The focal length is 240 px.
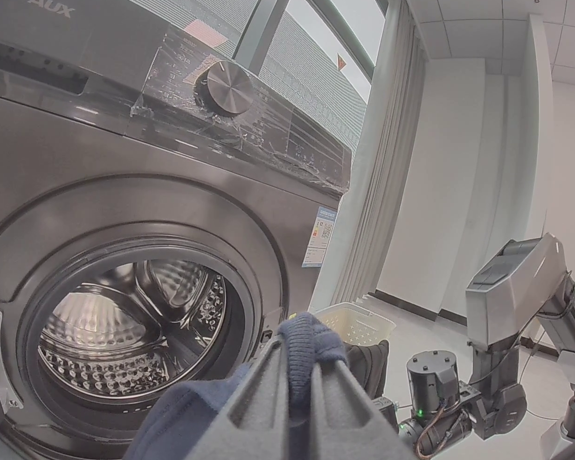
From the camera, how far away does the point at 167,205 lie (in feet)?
0.775

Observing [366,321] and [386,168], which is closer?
[366,321]

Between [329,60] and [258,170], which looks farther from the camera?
[329,60]

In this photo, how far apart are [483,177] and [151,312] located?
285.0 cm

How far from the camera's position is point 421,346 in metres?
1.522

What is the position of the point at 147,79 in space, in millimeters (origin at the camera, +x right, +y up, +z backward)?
(-124, 129, -169)

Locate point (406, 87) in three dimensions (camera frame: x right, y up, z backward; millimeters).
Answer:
(1116, 1317, -1886)

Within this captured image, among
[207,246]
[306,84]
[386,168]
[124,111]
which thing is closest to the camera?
[124,111]

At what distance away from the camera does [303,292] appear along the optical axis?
1.468 ft

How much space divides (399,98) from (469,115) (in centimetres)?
94.2

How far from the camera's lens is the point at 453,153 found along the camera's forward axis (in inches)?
82.58

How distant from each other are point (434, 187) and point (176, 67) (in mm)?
2612

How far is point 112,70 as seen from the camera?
14.6cm

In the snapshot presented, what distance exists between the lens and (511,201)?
1.890 metres

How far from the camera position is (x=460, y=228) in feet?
6.705

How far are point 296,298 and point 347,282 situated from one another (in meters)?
1.480

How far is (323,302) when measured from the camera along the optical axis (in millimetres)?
1723

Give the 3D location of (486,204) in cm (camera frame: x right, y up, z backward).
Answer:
(200.1, 22.1, -199.1)

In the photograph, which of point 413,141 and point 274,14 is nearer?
point 274,14

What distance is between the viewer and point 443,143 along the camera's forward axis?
2160mm

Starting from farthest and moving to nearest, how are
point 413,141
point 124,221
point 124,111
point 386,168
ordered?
1. point 413,141
2. point 386,168
3. point 124,221
4. point 124,111

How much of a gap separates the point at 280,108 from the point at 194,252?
21.2cm
